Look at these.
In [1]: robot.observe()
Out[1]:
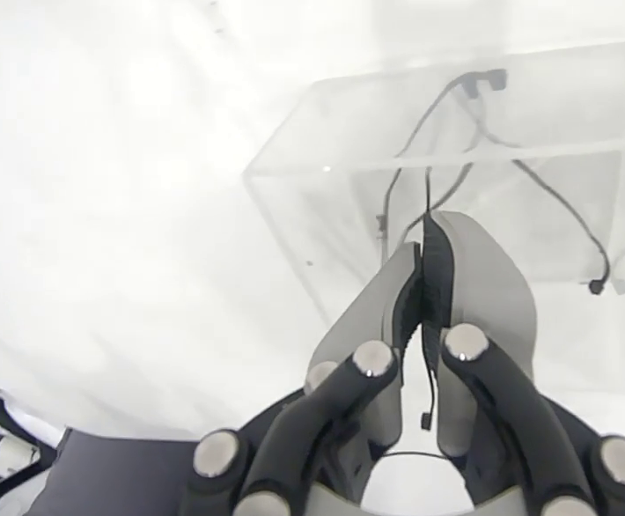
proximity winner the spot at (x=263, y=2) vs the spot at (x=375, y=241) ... The spot at (x=263, y=2)
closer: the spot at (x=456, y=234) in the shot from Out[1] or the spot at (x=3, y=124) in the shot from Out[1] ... The spot at (x=456, y=234) in the shot from Out[1]
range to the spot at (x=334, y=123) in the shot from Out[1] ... 5.1 inches
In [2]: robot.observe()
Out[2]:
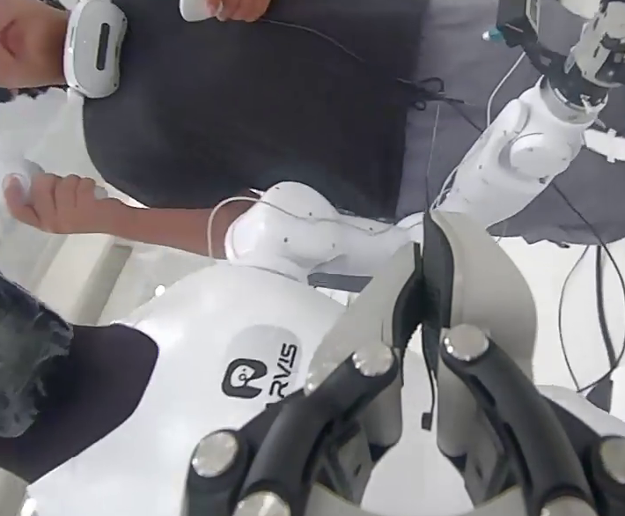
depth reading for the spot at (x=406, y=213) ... 29.2 inches
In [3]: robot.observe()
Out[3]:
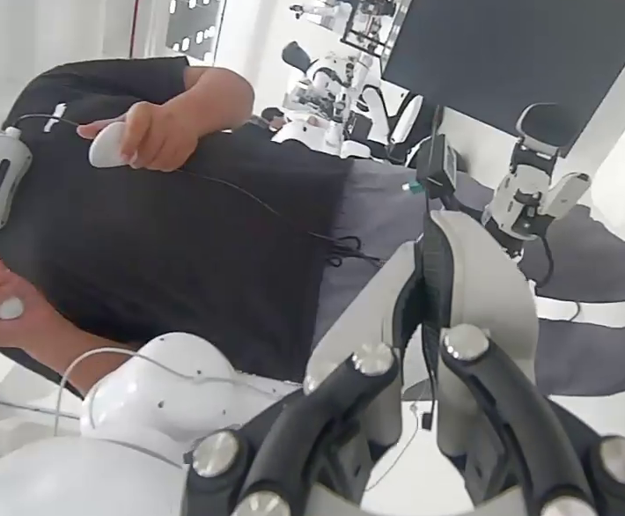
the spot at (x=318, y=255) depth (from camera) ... 27.5 inches
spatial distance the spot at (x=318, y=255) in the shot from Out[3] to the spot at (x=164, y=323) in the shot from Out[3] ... 9.7 inches
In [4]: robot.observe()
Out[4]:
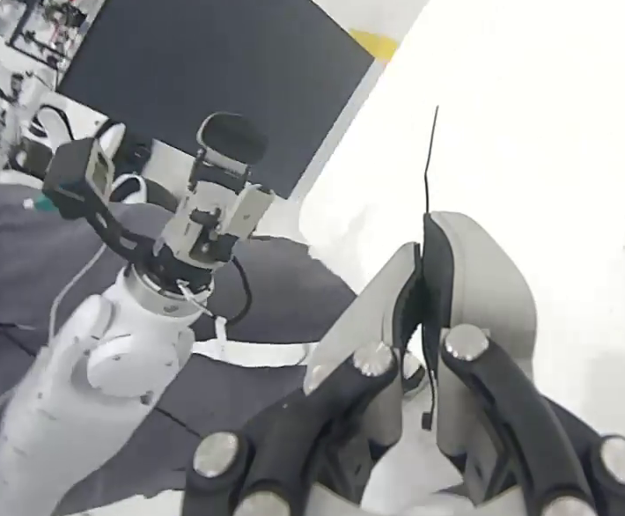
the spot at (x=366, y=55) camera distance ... 69.1 inches
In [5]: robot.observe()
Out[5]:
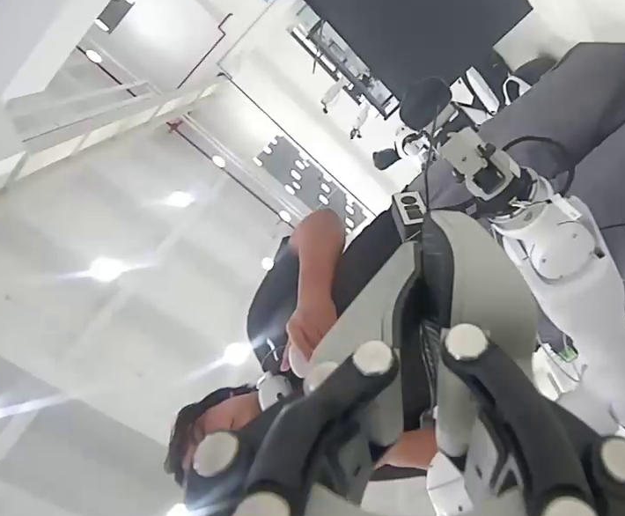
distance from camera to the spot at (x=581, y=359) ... 21.3 inches
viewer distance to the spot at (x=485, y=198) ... 16.1 inches
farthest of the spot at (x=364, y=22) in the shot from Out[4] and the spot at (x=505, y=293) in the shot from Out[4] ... The spot at (x=364, y=22) in the shot from Out[4]
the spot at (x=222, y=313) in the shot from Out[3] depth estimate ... 26.4 inches
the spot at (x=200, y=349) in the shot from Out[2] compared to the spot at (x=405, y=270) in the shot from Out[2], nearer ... The spot at (x=405, y=270) in the shot from Out[2]
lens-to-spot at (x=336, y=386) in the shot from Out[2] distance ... 3.2 inches
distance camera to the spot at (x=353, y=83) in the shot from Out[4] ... 69.5 inches
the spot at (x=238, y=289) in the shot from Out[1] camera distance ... 8.4 inches
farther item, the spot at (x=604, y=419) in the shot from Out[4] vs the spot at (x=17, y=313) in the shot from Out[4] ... The spot at (x=17, y=313) in the shot from Out[4]
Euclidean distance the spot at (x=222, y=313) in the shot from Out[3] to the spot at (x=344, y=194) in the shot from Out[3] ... 10.8 inches
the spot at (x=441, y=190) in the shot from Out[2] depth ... 27.0 inches
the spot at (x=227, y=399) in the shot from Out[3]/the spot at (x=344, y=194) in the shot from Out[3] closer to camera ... The spot at (x=227, y=399) in the shot from Out[3]
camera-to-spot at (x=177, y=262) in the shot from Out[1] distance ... 8.3 inches
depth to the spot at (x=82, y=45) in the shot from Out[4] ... 52.8 inches
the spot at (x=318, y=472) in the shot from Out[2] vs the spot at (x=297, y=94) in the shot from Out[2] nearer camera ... The spot at (x=318, y=472) in the shot from Out[2]
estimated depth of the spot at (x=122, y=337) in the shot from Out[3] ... 26.4 inches
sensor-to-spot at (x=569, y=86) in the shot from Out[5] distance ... 23.8 inches
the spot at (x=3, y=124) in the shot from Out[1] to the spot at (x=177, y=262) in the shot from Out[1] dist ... 3.3 inches
